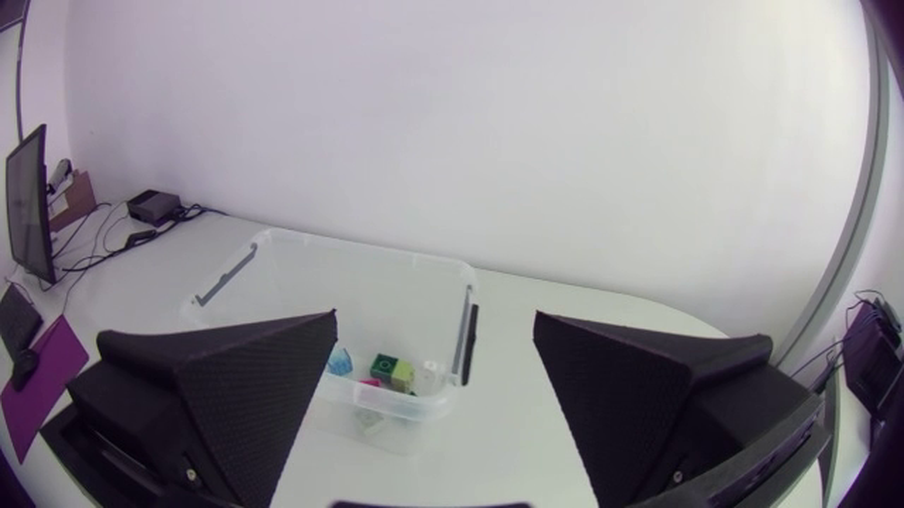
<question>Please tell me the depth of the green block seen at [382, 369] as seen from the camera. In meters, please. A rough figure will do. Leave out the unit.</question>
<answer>0.39</answer>
